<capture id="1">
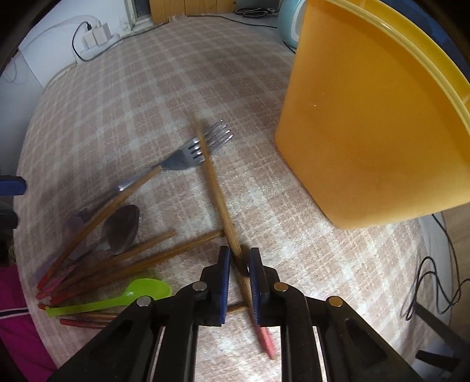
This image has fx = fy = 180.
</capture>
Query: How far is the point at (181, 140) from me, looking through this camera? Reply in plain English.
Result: The point at (181, 140) is at a depth of 15.2 centimeters.
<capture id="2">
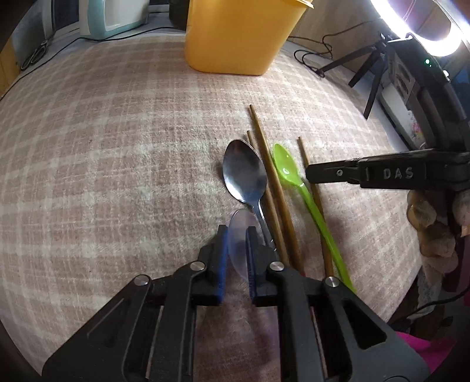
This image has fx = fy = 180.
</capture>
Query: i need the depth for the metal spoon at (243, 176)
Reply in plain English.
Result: The camera sees the metal spoon at (243, 176) at a depth of 14.4 centimeters.
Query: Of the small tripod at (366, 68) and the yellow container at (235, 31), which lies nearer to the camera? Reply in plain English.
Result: Between the small tripod at (366, 68) and the yellow container at (235, 31), the one that comes first in depth is the yellow container.
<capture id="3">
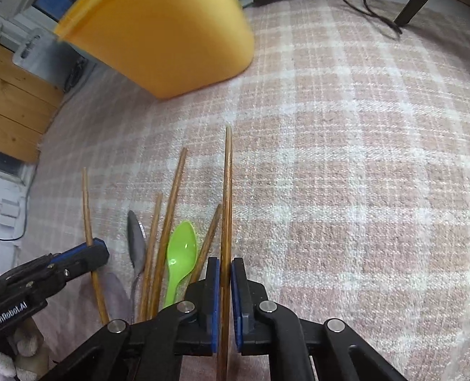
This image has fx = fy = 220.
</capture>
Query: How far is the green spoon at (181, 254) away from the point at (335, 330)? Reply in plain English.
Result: As the crow flies, the green spoon at (181, 254) to the point at (335, 330) is 11.6 centimeters.
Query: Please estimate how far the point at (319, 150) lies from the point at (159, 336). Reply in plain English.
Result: The 3D distance between the point at (319, 150) and the point at (159, 336) comes to 13.7 centimeters.
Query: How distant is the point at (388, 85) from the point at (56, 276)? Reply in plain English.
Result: From the point at (56, 276) to the point at (388, 85) it is 28.5 centimeters.
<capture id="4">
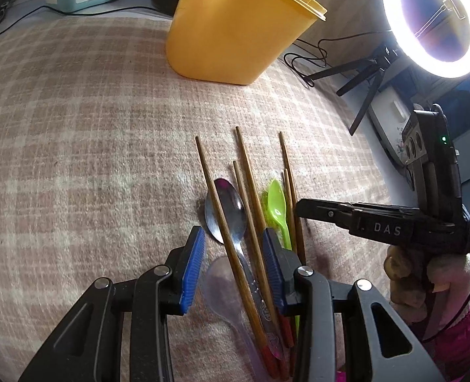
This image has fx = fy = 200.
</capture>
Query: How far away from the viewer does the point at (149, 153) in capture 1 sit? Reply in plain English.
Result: Looking through the camera, the point at (149, 153) in capture 1 is about 14.6 centimeters away.
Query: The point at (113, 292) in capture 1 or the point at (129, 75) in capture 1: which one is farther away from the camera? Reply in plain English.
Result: Between the point at (113, 292) in capture 1 and the point at (129, 75) in capture 1, the more distant from the lens is the point at (129, 75) in capture 1.
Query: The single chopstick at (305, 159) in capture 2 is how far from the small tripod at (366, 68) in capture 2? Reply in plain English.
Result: The straight-line distance between the small tripod at (366, 68) in capture 2 and the single chopstick at (305, 159) in capture 2 is 35.9 centimeters.
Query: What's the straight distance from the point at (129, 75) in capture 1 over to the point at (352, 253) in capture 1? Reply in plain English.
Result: The distance from the point at (129, 75) in capture 1 to the point at (352, 253) in capture 1 is 35.5 centimeters.
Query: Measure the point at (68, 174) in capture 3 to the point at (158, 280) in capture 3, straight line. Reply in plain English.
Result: The Euclidean distance from the point at (68, 174) in capture 3 to the point at (158, 280) in capture 3 measures 25.7 centimeters.
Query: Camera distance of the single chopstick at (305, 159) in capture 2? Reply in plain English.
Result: The camera depth at the single chopstick at (305, 159) in capture 2 is 18.2 centimeters.
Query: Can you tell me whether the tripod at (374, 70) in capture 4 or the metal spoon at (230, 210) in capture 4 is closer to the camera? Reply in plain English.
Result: Of the metal spoon at (230, 210) in capture 4 and the tripod at (374, 70) in capture 4, the one nearer the lens is the metal spoon.
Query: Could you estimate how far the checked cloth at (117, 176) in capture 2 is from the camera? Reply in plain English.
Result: From the lens, the checked cloth at (117, 176) in capture 2 is about 12.0 centimeters away.
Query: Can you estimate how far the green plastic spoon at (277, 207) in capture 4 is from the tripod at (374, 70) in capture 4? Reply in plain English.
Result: Going straight from the tripod at (374, 70) in capture 4 to the green plastic spoon at (277, 207) in capture 4 covers 36.3 centimeters.
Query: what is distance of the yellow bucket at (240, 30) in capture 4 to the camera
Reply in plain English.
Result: The estimated depth of the yellow bucket at (240, 30) in capture 4 from the camera is 14.1 centimeters.
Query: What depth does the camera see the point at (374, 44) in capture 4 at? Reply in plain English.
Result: Looking through the camera, the point at (374, 44) in capture 4 is about 45.0 centimeters away.
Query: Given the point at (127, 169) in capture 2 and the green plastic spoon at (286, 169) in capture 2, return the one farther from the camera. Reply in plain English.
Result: In terms of distance to the camera, between the point at (127, 169) in capture 2 and the green plastic spoon at (286, 169) in capture 2 the larger belongs to the green plastic spoon at (286, 169) in capture 2.
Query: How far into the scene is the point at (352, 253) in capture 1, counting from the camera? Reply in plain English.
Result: The z-distance from the camera to the point at (352, 253) in capture 1 is 13.4 centimeters.
